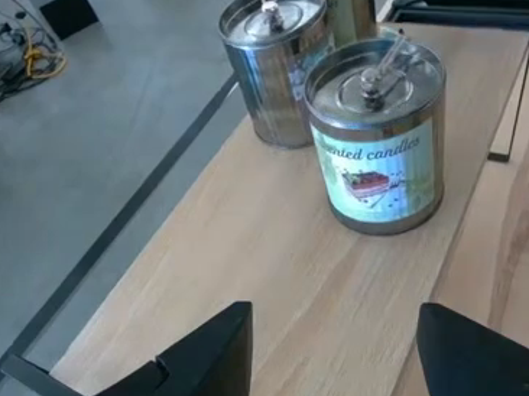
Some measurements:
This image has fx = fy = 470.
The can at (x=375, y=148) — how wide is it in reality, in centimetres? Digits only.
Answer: 7.4
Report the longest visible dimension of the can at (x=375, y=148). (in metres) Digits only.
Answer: 0.117
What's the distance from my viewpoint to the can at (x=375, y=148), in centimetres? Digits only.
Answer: 24.9
